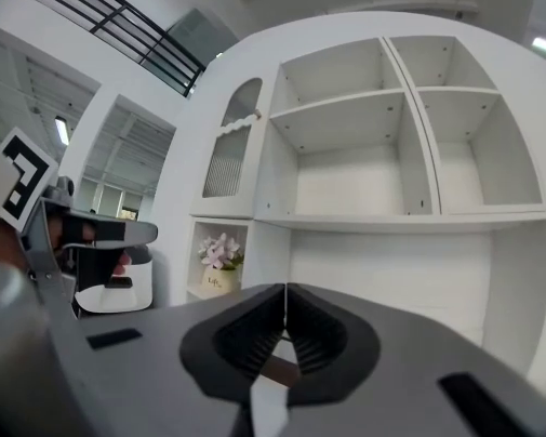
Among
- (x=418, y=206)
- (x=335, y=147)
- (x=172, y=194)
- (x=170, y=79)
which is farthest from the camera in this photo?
(x=170, y=79)

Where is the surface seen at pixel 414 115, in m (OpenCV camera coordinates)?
(0.302, -0.216, 0.233)

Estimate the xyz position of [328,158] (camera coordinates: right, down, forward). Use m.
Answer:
(0.212, -0.231, 0.579)

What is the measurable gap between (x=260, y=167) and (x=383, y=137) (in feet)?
1.391

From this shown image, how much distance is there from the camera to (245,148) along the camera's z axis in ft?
1.518

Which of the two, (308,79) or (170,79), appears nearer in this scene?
(308,79)

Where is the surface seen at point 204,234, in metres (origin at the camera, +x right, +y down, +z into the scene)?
(-0.249, 0.060, 0.584)

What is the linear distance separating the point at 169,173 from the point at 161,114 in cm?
74.4

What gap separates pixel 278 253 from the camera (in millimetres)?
518

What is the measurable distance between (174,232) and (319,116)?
1.198 metres

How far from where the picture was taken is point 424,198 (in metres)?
0.245

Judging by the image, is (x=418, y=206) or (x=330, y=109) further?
(x=330, y=109)

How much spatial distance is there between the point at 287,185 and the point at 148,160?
361.3cm

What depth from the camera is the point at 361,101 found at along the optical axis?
316 millimetres

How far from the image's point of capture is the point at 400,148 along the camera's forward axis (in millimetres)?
395

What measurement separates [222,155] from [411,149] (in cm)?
56.3

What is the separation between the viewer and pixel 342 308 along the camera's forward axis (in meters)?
0.071

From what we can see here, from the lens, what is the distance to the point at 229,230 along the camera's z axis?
602 mm

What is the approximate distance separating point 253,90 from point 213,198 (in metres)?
0.437

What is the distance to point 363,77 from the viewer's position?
465 millimetres

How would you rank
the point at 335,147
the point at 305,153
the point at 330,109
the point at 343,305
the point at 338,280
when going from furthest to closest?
the point at 305,153, the point at 335,147, the point at 338,280, the point at 330,109, the point at 343,305

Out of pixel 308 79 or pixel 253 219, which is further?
pixel 308 79

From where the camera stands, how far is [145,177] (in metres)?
3.760
